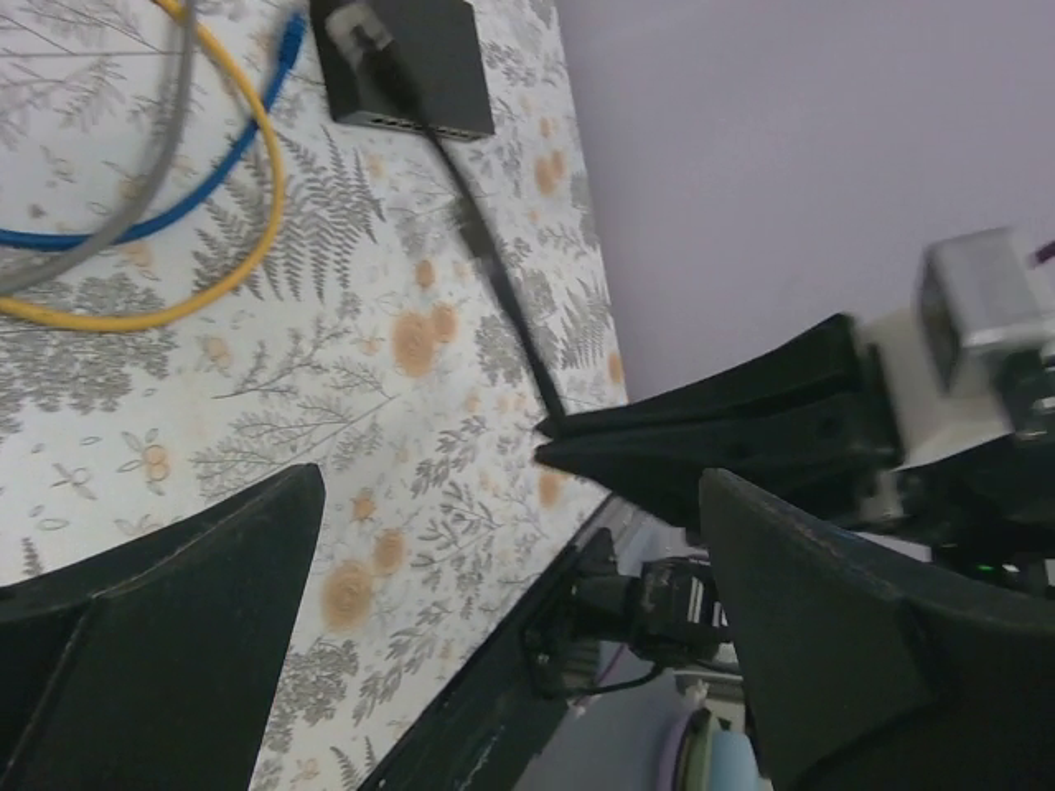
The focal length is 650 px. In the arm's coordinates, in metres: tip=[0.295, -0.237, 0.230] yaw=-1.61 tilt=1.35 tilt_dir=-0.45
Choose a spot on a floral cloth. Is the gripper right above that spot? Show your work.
Floral cloth: pixel (365, 361)
Where the gripper would land: (40, 504)
Offset right in the image ≈ 0.167 m
Offset up in the image ≈ 0.101 m
Image right, in the arm's axes = (cos(yaw), sin(yaw)) = (cos(-1.61), sin(-1.61)) = (-0.039, -0.999)
Image up, in the arm's axes = (-sin(yaw), cos(yaw)) = (0.999, -0.039)
Move = offset right × image right + offset up × image up = 0.167 × (-0.039, -0.999) + 0.101 × (0.999, -0.039) = (0.094, -0.171) m
New position = tip + move = (0.295, -0.237) + (0.094, -0.171) = (0.389, -0.408) m
Distance to move = √(0.094² + (-0.171)²) = 0.195 m
Lined up (within 0.02 m)? 0.195 ≥ 0.02, so no
